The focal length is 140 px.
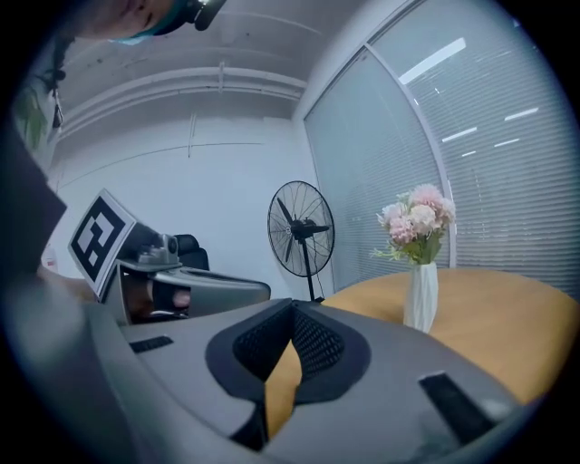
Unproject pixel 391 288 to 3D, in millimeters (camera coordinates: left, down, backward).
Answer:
(-444, 255, -492)

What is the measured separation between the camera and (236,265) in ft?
4.558

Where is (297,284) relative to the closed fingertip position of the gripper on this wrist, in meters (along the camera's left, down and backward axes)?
(-0.104, 0.608, -1.508)

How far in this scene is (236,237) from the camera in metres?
1.406

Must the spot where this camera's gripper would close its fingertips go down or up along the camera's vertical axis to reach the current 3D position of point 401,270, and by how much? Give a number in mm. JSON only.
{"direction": "down", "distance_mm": 215}

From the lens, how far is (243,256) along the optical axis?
1419 millimetres

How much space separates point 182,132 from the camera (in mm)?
1195

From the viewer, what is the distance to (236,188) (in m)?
1.428

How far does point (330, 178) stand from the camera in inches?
51.03

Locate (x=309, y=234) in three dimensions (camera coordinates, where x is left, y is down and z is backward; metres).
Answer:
(-0.166, 0.032, -1.143)

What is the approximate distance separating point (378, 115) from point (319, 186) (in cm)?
90.1

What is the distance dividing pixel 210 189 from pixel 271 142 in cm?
97.6

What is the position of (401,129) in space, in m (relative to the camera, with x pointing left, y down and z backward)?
(-0.683, -0.619, -0.573)

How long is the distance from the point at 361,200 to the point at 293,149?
1222 mm

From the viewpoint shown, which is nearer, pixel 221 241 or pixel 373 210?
pixel 373 210

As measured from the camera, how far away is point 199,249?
1.224 meters

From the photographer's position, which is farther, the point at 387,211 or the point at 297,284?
the point at 297,284

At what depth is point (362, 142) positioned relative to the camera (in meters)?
0.864

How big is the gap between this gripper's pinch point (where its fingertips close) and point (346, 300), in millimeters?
520

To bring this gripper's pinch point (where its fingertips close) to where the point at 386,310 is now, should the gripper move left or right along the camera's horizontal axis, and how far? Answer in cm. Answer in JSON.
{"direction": "right", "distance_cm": 33.8}

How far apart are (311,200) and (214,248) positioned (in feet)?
3.553

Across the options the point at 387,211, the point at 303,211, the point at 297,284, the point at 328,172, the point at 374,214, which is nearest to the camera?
the point at 387,211

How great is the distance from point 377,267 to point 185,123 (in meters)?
2.595

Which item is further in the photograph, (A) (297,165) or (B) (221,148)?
(A) (297,165)

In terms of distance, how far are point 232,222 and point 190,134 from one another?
1.241m

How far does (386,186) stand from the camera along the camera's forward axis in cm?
77.9

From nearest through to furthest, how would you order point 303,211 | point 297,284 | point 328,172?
point 303,211
point 328,172
point 297,284
